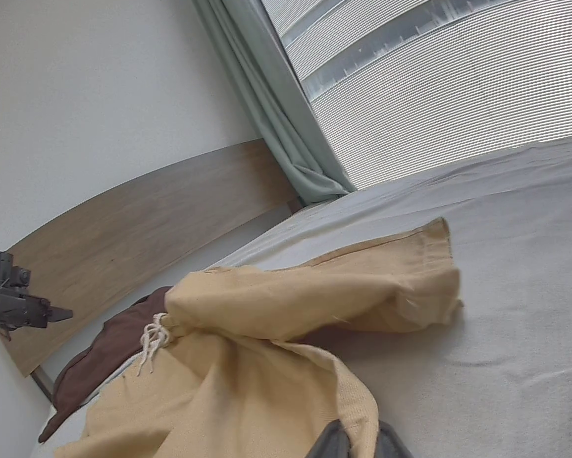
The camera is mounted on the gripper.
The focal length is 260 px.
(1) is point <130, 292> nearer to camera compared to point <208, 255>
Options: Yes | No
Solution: Yes
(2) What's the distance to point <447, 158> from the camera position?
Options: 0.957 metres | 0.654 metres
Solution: 0.957 metres
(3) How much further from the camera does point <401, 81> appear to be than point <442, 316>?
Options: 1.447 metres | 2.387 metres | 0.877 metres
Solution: 0.877 metres
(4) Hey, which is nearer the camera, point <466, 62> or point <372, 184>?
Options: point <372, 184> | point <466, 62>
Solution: point <466, 62>
